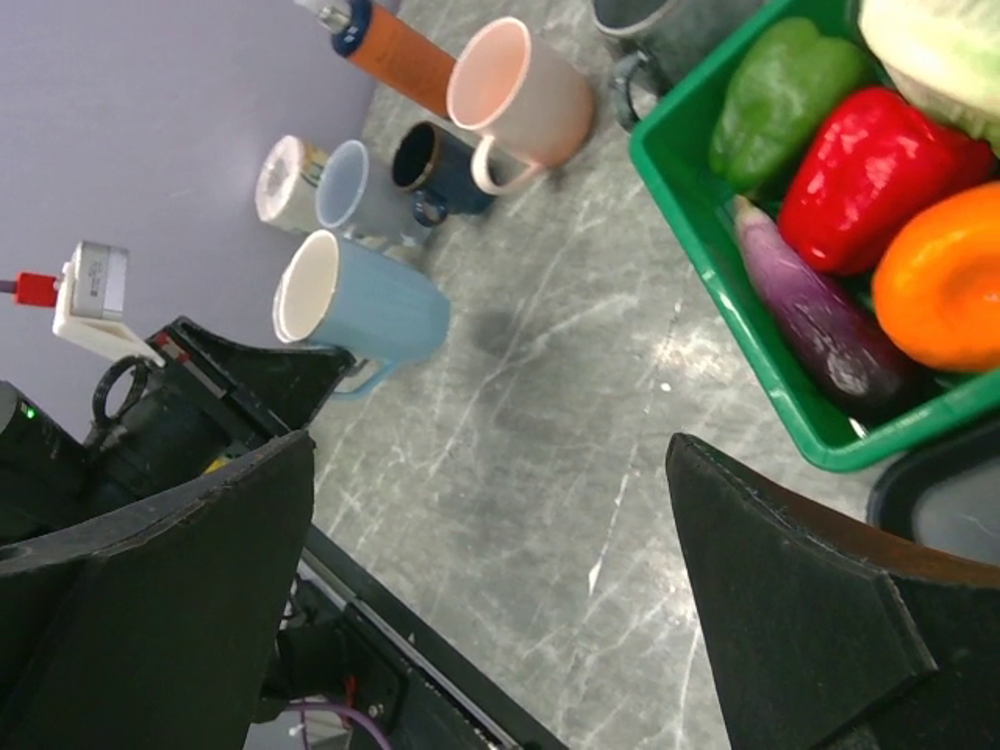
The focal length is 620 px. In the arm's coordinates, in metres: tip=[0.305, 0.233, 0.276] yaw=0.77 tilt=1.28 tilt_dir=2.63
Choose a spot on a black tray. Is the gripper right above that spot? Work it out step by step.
Black tray: at (935, 499)
Going straight down, the gripper lands at: (840, 507)
Error right in the image ≈ 0.045 m
Error up in the image ≈ 0.001 m
Image right, in the arm's axes = (cos(yaw), sin(yaw)) = (cos(0.77), sin(0.77)) = (0.718, 0.696)
Image up, in the arm's axes = (-sin(yaw), cos(yaw)) = (-0.696, 0.718)
Move = error right * image right + error up * image up = 0.045 * (0.718, 0.696) + 0.001 * (-0.696, 0.718) = (0.032, 0.032) m
Target = tip + move = (0.305, 0.233) + (0.032, 0.032) = (0.337, 0.265) m
Length of the move = sqrt(0.032^2 + 0.032^2) = 0.045 m
Lined up (within 0.02 m)? 0.045 >= 0.02, so no
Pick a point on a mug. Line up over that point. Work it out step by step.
Mug: at (516, 92)
Going straight down, the gripper lands at: (840, 507)
Error right in the image ≈ -0.145 m
Error up in the image ≈ 0.294 m
Image right, in the arm's axes = (cos(yaw), sin(yaw)) = (cos(0.77), sin(0.77)) = (0.718, 0.696)
Image up, in the arm's axes = (-sin(yaw), cos(yaw)) = (-0.696, 0.718)
Move = error right * image right + error up * image up = -0.145 * (0.718, 0.696) + 0.294 * (-0.696, 0.718) = (-0.309, 0.110) m
Target = tip + move = (0.305, 0.233) + (-0.309, 0.110) = (-0.004, 0.343) m
Length of the move = sqrt((-0.309)^2 + 0.110^2) = 0.328 m
Lined up before the move (within 0.02 m)? 0.328 >= 0.02, so no
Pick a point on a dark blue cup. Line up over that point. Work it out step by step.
Dark blue cup: at (432, 164)
Going straight down, the gripper lands at: (840, 507)
Error right in the image ≈ -0.248 m
Error up in the image ≈ 0.286 m
Image right, in the arm's axes = (cos(yaw), sin(yaw)) = (cos(0.77), sin(0.77)) = (0.718, 0.696)
Image up, in the arm's axes = (-sin(yaw), cos(yaw)) = (-0.696, 0.718)
Move = error right * image right + error up * image up = -0.248 * (0.718, 0.696) + 0.286 * (-0.696, 0.718) = (-0.377, 0.033) m
Target = tip + move = (0.305, 0.233) + (-0.377, 0.033) = (-0.072, 0.266) m
Length of the move = sqrt((-0.377)^2 + 0.033^2) = 0.378 m
Lined up before the move (within 0.02 m)? 0.378 >= 0.02, so no
